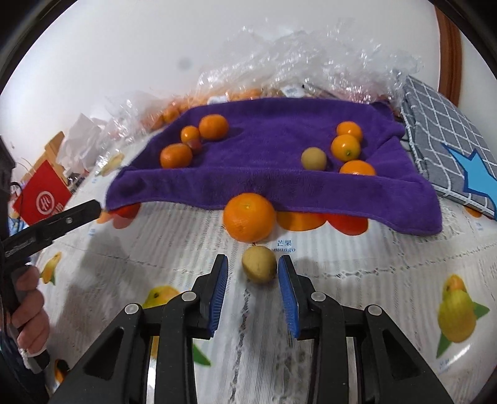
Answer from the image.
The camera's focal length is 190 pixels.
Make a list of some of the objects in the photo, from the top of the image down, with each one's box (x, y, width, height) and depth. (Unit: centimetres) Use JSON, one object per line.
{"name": "clear plastic bag", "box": [192, 20, 229, 87], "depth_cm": 26.7}
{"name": "purple towel", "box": [107, 98, 335, 137], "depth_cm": 24.5}
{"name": "orange fruit", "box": [163, 105, 17, 19], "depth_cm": 38.0}
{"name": "orange fruit", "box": [198, 114, 31, 26], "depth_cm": 24.9}
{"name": "orange fruit", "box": [336, 121, 27, 21], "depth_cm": 19.7}
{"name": "orange fruit", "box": [180, 126, 20, 18], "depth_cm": 25.5}
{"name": "orange fruit", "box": [331, 134, 30, 28], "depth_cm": 17.6}
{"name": "orange fruit", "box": [160, 143, 33, 25], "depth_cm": 21.5}
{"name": "round beige fruit", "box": [301, 147, 26, 24], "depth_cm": 17.6}
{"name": "orange fruit", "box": [340, 160, 36, 16], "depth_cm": 14.8}
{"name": "orange fruit", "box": [223, 193, 53, 50], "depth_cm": 13.8}
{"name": "orange fruit", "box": [276, 212, 50, 20], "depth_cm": 16.1}
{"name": "orange fruit", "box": [323, 213, 45, 23], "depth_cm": 14.8}
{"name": "round beige fruit", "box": [242, 246, 35, 37], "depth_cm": 11.9}

